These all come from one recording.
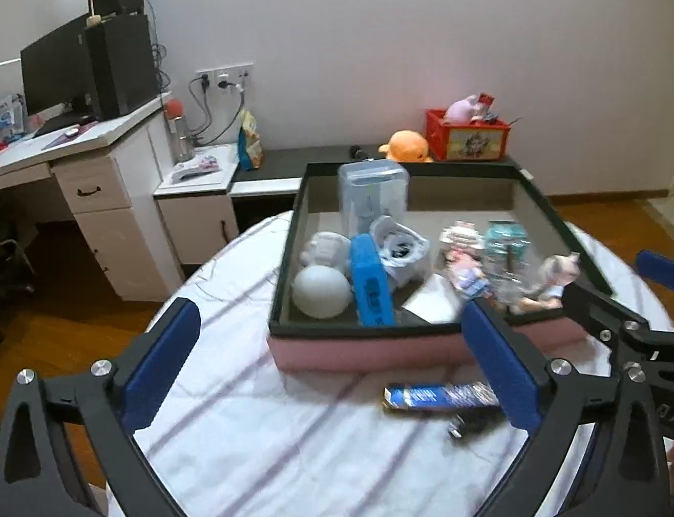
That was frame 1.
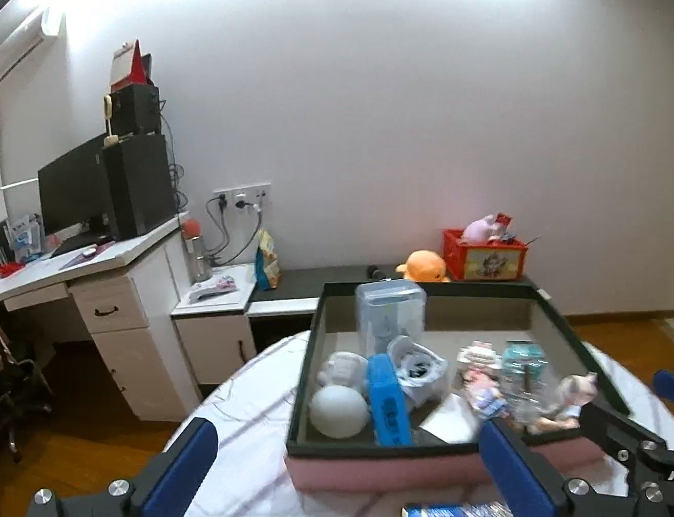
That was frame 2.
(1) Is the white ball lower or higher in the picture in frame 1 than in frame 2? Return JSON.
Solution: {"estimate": "higher"}
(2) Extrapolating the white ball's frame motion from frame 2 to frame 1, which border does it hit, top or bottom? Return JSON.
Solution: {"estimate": "top"}
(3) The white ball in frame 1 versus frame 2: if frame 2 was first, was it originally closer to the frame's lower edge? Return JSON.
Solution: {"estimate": "yes"}
